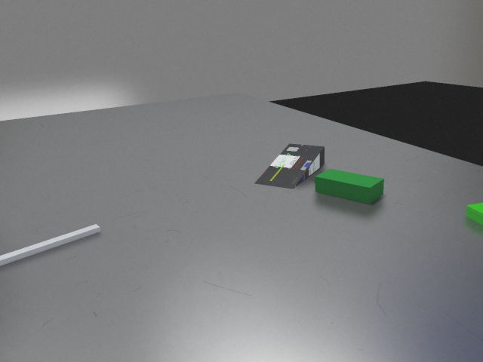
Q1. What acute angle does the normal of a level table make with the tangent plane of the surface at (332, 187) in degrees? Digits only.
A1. 0

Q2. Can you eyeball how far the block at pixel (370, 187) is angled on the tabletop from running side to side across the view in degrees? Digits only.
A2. 42

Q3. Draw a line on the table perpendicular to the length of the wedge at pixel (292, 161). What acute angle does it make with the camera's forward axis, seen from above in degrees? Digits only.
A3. 59

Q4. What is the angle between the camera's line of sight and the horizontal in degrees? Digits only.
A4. 20

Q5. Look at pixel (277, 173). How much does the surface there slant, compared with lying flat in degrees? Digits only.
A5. 13

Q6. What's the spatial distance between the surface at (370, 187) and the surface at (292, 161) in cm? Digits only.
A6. 14

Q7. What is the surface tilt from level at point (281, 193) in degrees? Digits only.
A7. 0

